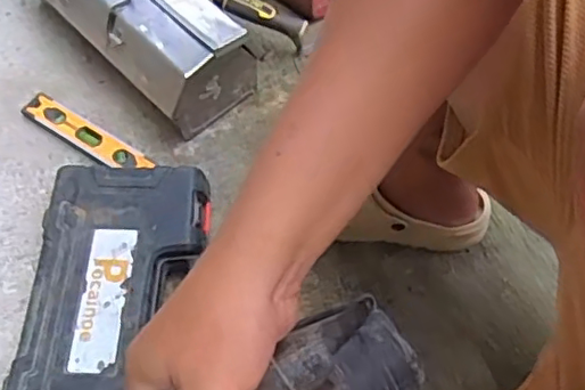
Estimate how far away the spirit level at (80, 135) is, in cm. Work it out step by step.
Edges: (29, 100), (145, 169)
Actual span: about 18.4 cm
Span in the image = sqrt((145 - 29)^2 + (169 - 100)^2) = 135 px
Focal length: about 660 px
Distance from the camera = focal length * actual span / span in the image = 660 * 18.4 / 135 = 90.0 cm
